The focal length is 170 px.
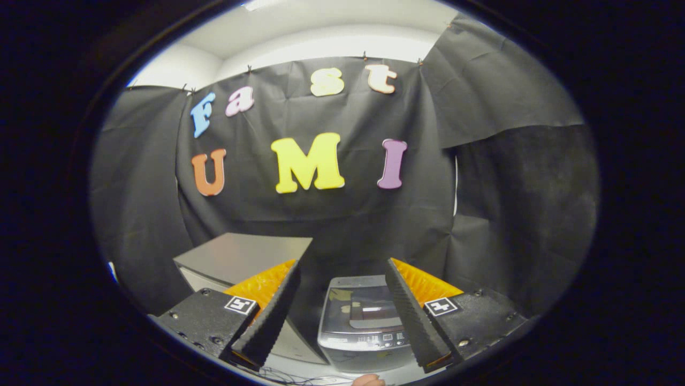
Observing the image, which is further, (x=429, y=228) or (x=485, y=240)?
(x=429, y=228)

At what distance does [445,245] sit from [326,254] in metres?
0.672

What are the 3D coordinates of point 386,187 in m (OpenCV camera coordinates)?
(0.202, -0.048, 0.873)

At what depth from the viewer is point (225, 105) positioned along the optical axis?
0.756 m

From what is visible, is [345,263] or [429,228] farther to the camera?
[345,263]

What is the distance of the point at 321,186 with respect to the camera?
849 millimetres

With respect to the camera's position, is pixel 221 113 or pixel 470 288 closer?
pixel 470 288

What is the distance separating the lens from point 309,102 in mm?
792

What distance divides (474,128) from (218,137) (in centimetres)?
134.7

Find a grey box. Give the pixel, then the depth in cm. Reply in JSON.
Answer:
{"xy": [241, 257], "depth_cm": 38.4}

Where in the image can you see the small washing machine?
[364,327]

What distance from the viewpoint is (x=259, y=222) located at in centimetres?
86.9

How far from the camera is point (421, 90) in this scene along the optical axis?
0.773 m

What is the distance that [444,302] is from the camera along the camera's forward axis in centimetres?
6.4

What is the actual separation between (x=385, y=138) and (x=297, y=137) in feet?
1.488

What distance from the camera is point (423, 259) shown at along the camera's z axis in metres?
0.867

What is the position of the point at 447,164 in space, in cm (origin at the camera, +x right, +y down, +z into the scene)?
(51.6, -18.7, 77.0)

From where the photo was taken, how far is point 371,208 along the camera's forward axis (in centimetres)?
89.9

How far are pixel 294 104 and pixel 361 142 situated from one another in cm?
45.7
